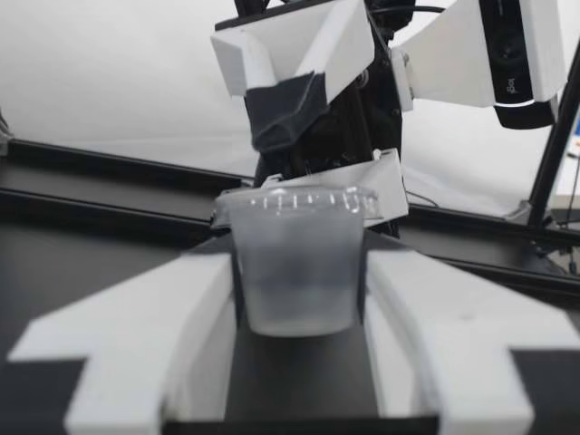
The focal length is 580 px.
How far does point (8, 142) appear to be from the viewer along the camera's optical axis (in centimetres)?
72.2

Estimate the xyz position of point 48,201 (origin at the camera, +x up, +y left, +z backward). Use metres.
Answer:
(0.012, 0.252, -0.561)

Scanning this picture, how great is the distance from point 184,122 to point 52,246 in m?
0.354

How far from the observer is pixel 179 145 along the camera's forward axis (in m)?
0.838

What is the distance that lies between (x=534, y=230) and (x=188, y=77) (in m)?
0.507

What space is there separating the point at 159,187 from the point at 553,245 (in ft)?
1.647

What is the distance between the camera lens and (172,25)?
773 millimetres

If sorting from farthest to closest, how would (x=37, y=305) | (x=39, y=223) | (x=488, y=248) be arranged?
(x=488, y=248)
(x=39, y=223)
(x=37, y=305)

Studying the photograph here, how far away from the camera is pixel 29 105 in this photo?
2.570 feet

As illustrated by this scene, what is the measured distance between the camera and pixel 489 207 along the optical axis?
814 millimetres

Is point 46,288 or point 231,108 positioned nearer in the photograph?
point 46,288

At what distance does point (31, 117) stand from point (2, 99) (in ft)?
0.137

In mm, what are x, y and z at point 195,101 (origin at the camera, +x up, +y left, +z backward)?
(159, 159, -817)

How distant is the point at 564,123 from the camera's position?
70.7 centimetres

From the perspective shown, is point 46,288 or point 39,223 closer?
point 46,288

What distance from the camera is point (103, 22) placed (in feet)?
2.491

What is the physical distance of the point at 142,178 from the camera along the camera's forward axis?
28.37 inches

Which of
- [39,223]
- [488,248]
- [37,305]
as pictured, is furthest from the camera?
[488,248]

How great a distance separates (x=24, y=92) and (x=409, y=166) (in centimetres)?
54.0

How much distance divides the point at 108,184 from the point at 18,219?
142 millimetres

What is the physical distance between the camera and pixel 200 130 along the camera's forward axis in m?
0.835

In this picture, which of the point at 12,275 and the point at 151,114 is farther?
the point at 151,114

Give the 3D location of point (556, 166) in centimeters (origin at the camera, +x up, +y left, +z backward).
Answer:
(6.1, -31.3, -72.6)
